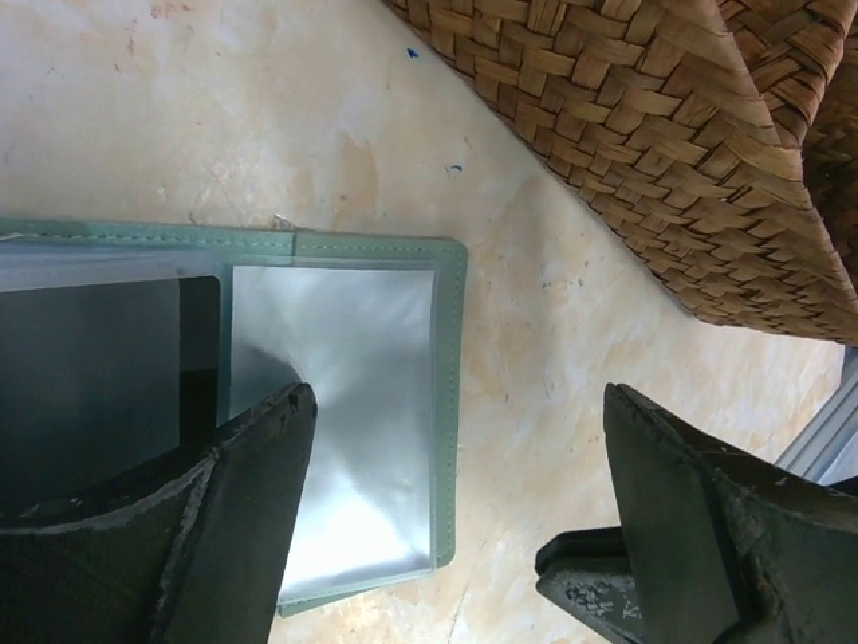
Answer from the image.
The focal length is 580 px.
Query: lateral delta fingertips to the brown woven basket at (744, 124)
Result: Laterally, the brown woven basket lies away from the gripper tips by 67 millimeters right.
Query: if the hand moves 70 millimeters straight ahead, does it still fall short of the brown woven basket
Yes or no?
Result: no
